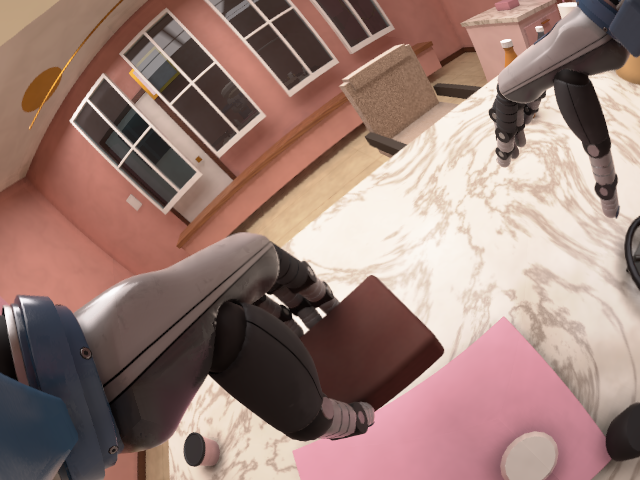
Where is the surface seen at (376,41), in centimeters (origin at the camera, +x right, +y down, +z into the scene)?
(74.3, -260.9, 273.7)

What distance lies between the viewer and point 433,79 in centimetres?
295.5

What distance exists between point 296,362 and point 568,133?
0.797 metres

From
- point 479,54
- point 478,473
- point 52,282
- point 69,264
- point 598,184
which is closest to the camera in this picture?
point 598,184

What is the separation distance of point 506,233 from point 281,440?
0.611m

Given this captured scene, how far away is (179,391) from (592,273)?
0.534 m

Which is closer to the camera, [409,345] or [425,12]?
[409,345]

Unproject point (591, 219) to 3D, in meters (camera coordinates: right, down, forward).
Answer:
(0.510, -0.038, 0.307)

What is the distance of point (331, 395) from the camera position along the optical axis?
0.194m

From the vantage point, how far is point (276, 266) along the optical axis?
157mm

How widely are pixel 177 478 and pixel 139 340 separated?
0.857 metres

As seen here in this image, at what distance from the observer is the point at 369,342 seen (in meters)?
0.207

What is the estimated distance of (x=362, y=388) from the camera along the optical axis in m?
0.183

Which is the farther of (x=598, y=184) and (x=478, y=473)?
(x=478, y=473)

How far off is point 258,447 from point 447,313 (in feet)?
1.578

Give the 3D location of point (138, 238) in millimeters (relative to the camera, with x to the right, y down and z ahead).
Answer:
(-2589, -21, 3157)

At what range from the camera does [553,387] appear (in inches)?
8.50

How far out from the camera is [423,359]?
0.187 meters

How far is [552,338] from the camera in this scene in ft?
0.882

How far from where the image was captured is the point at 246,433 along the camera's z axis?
1.573 feet

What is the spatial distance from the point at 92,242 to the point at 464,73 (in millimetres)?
5690

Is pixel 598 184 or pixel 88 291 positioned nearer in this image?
pixel 598 184

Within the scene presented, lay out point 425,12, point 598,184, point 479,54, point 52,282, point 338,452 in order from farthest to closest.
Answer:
point 425,12 > point 52,282 > point 479,54 > point 338,452 > point 598,184
